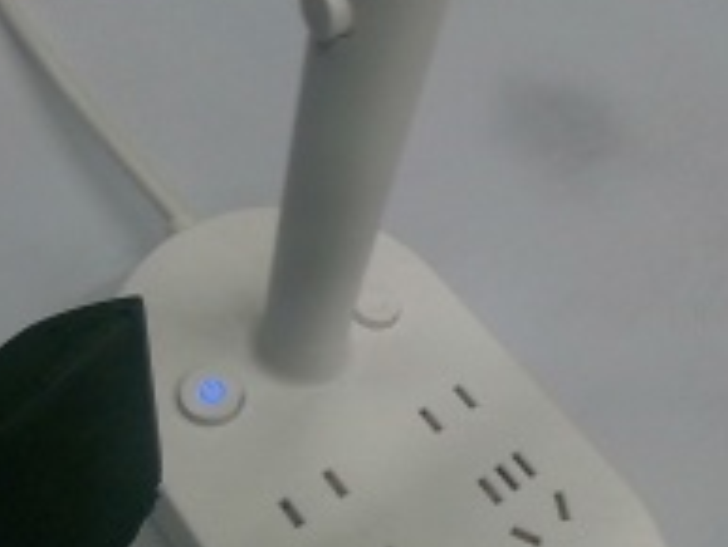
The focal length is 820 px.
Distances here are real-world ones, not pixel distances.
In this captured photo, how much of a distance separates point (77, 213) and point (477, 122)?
158 mm

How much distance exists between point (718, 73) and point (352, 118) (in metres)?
0.32

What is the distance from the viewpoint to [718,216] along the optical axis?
0.33 metres

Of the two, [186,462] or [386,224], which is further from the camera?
[386,224]

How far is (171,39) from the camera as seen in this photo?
330mm

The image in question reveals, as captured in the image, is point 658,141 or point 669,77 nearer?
point 658,141

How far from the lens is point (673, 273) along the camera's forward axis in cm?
30.5

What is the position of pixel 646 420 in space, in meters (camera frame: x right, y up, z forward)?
(0.094, -0.049, 0.263)

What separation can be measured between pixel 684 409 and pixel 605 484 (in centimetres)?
7.1

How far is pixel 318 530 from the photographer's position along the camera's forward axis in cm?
19.1

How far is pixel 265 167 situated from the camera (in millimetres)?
298

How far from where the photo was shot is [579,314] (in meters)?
0.28

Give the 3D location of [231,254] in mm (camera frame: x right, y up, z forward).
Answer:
(-36, 5, 235)

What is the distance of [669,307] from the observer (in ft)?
0.97

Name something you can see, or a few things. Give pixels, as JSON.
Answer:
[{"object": "white cord", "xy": [54, 62]}]

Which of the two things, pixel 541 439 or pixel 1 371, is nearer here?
pixel 1 371

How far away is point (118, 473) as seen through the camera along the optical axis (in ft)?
0.28

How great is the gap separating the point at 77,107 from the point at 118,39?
5.1 centimetres
